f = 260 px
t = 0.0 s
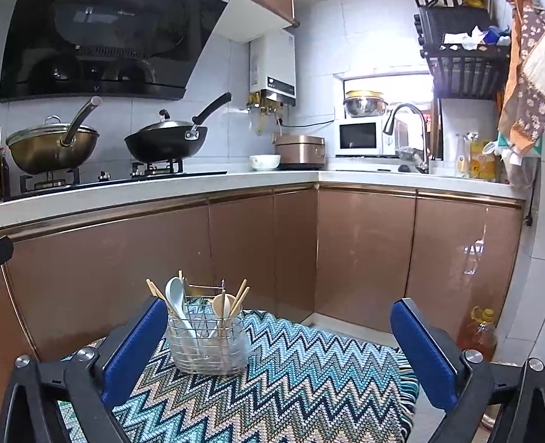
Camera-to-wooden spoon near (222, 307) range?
42.8 centimeters
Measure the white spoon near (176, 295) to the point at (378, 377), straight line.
39.2 centimeters
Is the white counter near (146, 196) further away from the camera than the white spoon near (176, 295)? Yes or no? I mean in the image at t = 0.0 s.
yes
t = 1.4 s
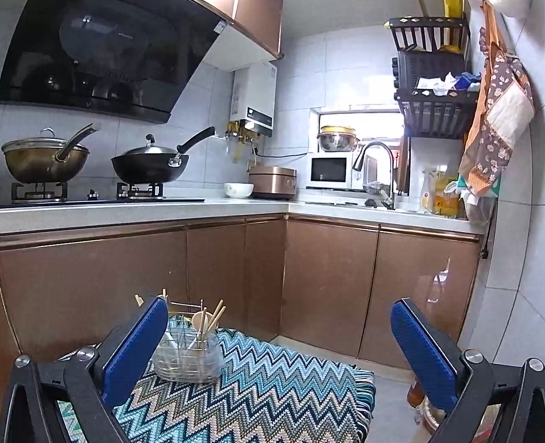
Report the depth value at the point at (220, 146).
161.1 centimeters
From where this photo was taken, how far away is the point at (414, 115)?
105.7 centimeters
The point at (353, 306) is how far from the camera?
111.1 centimeters
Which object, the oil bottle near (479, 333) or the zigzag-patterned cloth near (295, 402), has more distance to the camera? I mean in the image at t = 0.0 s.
the oil bottle
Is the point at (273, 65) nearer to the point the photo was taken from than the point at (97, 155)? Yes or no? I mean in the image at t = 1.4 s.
no
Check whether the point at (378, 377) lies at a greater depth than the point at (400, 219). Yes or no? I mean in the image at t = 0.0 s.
no
